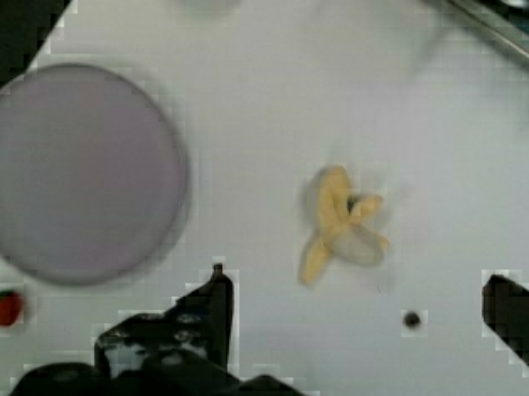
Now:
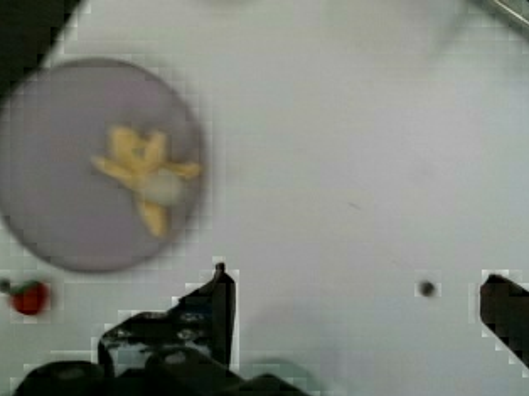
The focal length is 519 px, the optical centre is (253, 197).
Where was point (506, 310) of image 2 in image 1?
on the gripper
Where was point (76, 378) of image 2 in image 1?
on the gripper
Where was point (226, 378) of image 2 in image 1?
on the gripper
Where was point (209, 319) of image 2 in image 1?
on the gripper
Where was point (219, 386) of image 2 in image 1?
on the gripper
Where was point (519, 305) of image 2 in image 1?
on the gripper
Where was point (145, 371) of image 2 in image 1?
on the gripper
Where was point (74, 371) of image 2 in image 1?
on the gripper
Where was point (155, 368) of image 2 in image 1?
on the gripper
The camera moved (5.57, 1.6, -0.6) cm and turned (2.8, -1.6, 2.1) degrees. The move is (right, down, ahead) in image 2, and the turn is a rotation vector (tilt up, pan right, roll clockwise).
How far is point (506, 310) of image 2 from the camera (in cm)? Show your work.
Same point in image 1: it moves with the camera, so can't triangulate
Estimated depth ≈ 15.2 cm
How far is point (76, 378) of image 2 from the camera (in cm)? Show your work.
Same point in image 1: it moves with the camera, so can't triangulate
Estimated depth ≈ 9.3 cm
